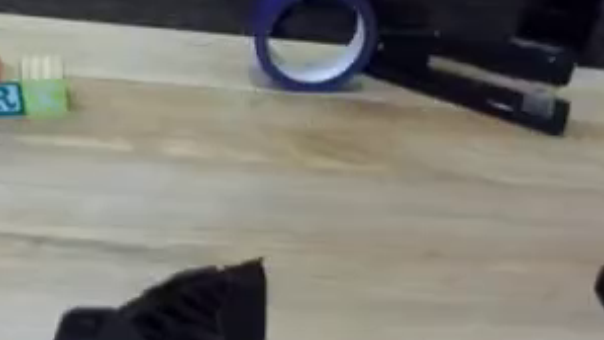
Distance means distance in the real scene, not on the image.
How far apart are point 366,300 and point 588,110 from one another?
0.32 m

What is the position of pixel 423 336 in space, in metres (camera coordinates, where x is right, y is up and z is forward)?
(0.073, -0.100, 0.439)

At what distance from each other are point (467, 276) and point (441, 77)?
0.698 feet

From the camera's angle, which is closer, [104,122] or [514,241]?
[514,241]

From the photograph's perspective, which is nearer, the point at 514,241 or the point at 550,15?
the point at 514,241

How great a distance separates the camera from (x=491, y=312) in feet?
1.51

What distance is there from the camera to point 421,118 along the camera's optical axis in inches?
24.23

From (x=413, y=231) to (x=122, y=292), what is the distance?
201mm

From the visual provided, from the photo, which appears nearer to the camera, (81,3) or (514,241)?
(514,241)

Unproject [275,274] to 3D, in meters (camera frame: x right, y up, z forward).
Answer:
(-0.017, -0.066, 0.461)

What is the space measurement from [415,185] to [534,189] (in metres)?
0.09

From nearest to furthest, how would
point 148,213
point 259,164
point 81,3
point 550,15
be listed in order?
point 148,213 < point 259,164 < point 550,15 < point 81,3

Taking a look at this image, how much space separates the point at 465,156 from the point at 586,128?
0.13 m

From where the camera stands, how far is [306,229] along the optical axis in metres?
0.49

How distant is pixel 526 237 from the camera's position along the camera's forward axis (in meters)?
0.52

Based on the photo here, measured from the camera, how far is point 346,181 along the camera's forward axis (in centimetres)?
54.1

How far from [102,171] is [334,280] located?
7.18 inches

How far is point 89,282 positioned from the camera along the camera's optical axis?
1.426 ft

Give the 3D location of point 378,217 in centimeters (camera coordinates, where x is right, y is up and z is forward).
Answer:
(5.3, -3.3, 51.4)

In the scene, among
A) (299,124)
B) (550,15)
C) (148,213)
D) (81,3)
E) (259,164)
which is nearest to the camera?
(148,213)

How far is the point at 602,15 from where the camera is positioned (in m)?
2.80

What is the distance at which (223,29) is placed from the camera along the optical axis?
244.1 cm

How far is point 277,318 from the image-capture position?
0.43 m
